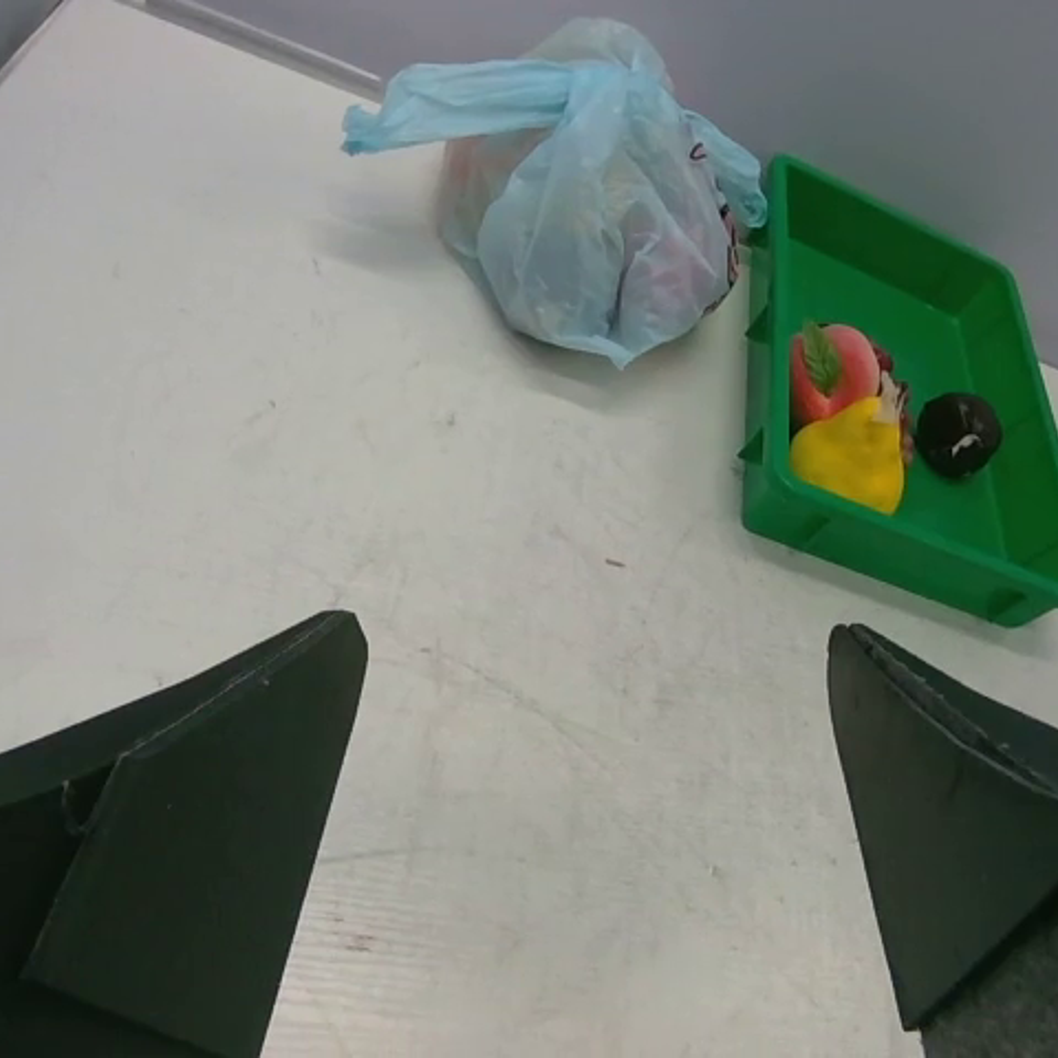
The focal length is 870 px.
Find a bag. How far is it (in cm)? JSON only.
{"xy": [594, 221], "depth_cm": 50.1}
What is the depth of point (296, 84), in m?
0.606
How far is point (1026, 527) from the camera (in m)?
0.625
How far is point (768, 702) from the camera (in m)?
0.480
